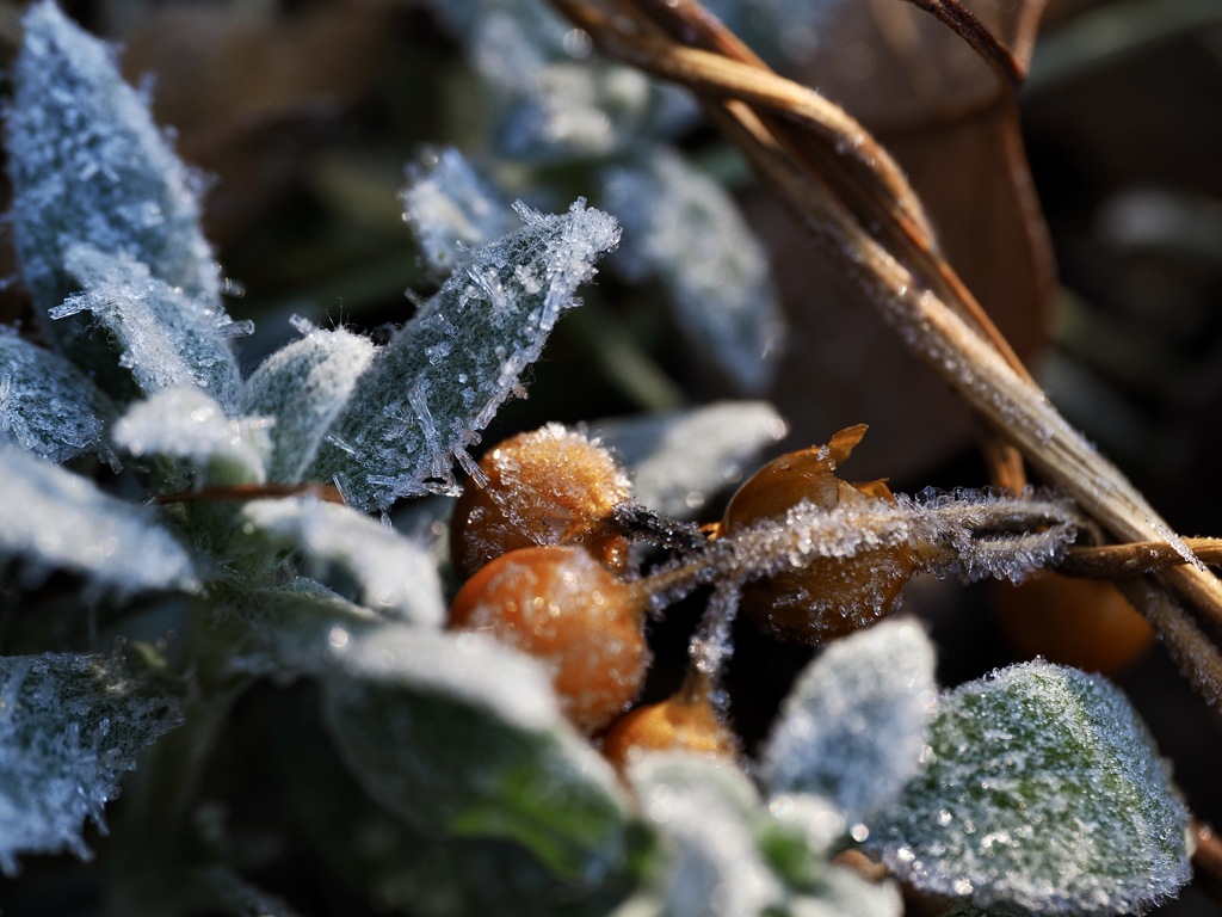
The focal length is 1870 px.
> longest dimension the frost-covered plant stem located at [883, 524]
It's 18 mm long.
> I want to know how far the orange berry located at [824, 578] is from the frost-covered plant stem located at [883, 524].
Just about 3 mm.
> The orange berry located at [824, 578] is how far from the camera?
The camera is 75 mm from the orange berry located at [824, 578].
